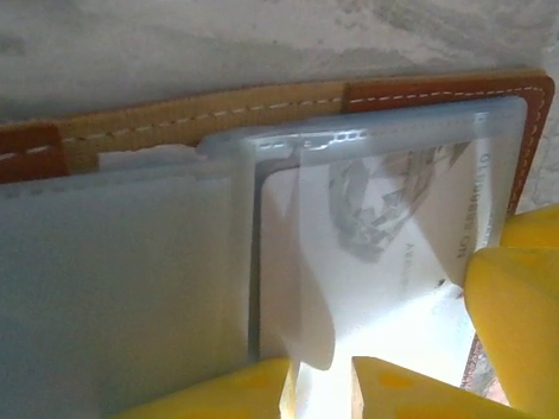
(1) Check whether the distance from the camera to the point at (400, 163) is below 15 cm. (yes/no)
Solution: yes
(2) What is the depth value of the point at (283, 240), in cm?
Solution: 7.6 cm
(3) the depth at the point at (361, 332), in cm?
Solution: 9.5 cm
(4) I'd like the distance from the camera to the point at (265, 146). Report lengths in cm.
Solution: 6.8 cm
